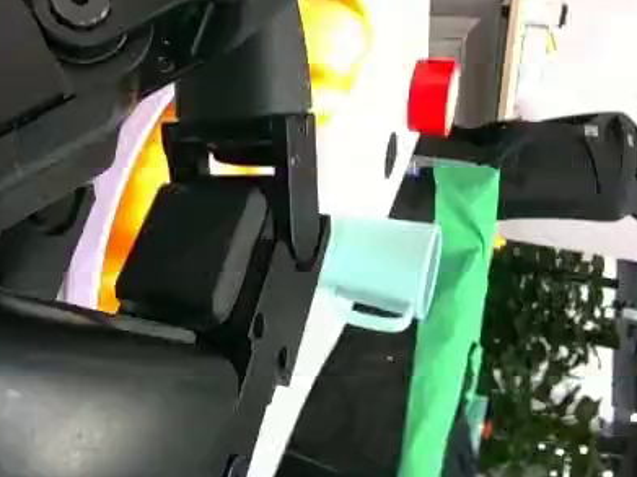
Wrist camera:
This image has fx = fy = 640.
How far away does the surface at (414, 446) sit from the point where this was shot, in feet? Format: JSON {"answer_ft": 3.0}
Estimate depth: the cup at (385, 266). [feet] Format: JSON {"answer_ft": 1.7}
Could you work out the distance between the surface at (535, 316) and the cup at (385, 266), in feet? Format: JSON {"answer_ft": 13.4}
